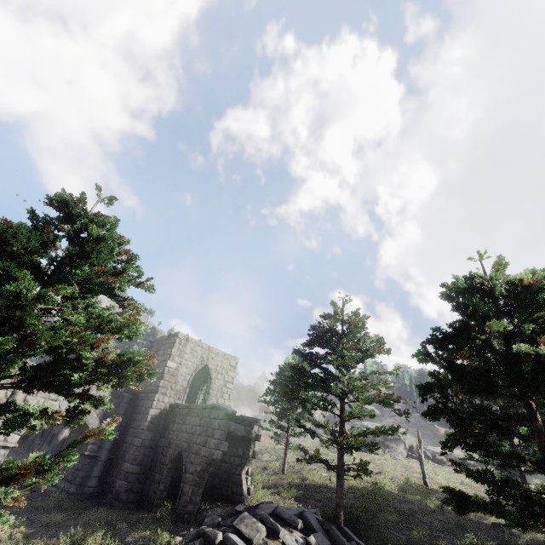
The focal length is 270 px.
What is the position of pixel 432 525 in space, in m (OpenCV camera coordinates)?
(8.41, 13.34, 14.35)

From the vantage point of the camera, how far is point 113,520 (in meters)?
12.8

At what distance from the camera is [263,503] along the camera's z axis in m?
12.6

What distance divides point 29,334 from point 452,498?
1003 centimetres

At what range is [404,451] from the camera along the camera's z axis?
38.9 m

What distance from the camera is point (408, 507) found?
1634cm

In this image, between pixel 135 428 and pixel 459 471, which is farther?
pixel 135 428

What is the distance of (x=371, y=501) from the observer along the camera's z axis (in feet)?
51.3

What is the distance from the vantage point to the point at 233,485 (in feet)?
50.2

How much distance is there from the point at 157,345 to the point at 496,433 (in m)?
20.3

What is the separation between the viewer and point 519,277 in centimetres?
755

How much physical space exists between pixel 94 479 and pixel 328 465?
44.6 feet

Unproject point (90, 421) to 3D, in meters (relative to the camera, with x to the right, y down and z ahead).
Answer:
(-10.94, 8.94, 16.39)

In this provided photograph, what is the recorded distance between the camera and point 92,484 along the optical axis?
1552 cm

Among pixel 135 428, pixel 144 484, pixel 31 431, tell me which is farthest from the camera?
pixel 135 428

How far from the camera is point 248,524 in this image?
10.3 metres

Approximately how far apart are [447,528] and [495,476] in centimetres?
1320

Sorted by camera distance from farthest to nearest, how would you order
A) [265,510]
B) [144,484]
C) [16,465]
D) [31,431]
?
[144,484] > [265,510] > [31,431] > [16,465]

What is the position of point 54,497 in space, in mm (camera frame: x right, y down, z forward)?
(-11209, 11604, 14039)

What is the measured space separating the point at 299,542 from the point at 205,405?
301 inches

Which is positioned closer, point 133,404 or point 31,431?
point 31,431

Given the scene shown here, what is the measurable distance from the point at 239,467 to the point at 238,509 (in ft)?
14.0
